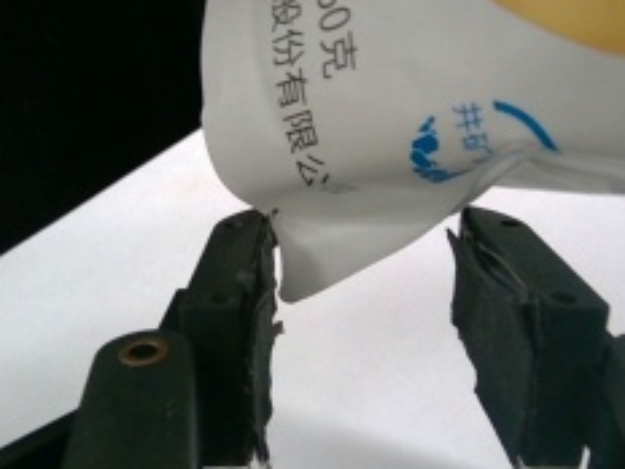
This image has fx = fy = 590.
(1) Find the distance between the surface at 84,324 and the camera.
Solution: ~28.6 centimetres
(2) Measure the surface at 1,392 to the pouch @ 585,74, straight line.
Solution: ~26.5 centimetres
(3) Can you tell how far the pouch @ 585,74 is from the camera?
Solution: ~8.8 centimetres
